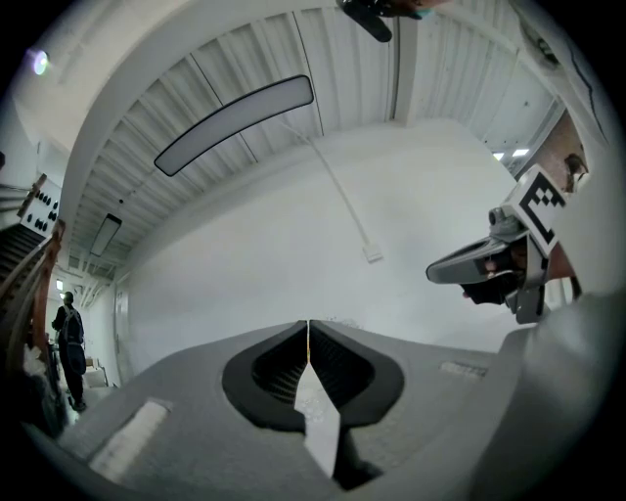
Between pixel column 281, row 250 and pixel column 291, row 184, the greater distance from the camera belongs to pixel column 291, row 184.
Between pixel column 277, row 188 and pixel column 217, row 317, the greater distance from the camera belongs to pixel column 277, row 188.
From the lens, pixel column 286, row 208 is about 1077 millimetres away.
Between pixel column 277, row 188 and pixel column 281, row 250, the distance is 565 millimetres.
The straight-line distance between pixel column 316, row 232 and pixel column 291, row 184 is 506 millimetres.
